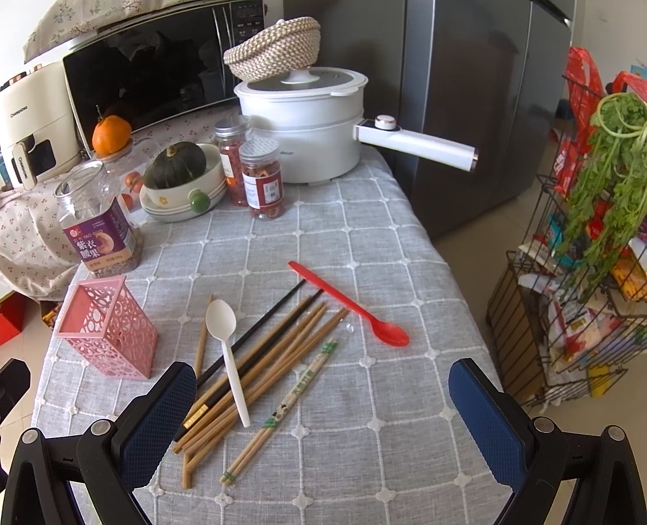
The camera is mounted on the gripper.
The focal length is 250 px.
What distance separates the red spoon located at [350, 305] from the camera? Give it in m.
0.341 m

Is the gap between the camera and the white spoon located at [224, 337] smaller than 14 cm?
no

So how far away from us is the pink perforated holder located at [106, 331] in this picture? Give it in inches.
8.5 in

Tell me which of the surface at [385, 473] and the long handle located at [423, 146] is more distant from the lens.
the long handle located at [423, 146]

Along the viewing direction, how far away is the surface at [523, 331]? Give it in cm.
46.6 cm

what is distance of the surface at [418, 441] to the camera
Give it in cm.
23.6 cm

